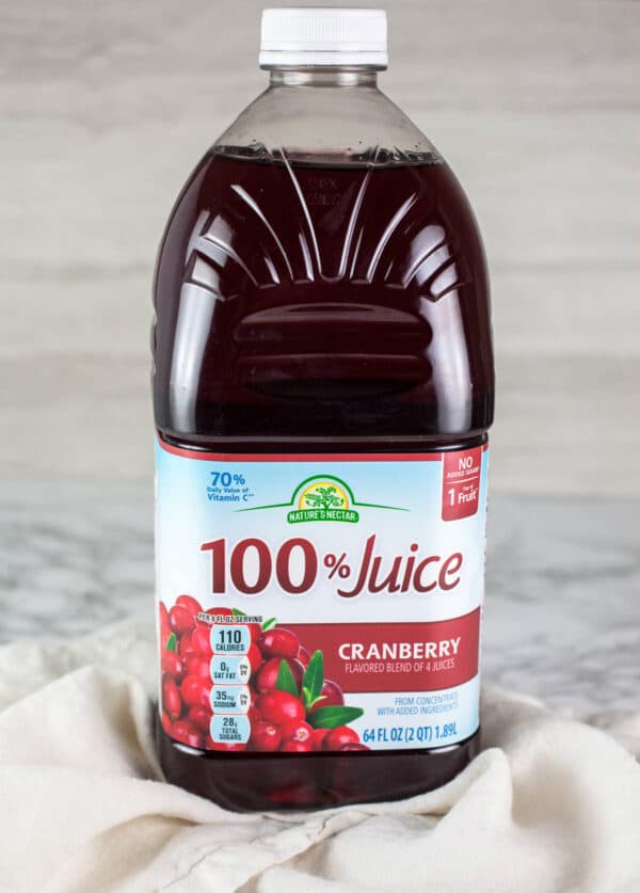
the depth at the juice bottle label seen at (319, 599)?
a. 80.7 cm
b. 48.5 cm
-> a. 80.7 cm
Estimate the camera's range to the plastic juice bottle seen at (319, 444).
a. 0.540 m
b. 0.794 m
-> b. 0.794 m
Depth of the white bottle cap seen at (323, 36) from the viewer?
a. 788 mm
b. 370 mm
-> a. 788 mm
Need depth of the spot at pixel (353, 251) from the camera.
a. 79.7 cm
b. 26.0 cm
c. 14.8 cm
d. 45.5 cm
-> a. 79.7 cm
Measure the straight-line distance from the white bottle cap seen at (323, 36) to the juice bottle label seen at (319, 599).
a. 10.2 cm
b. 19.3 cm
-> b. 19.3 cm
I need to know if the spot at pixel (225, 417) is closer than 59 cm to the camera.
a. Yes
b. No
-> b. No
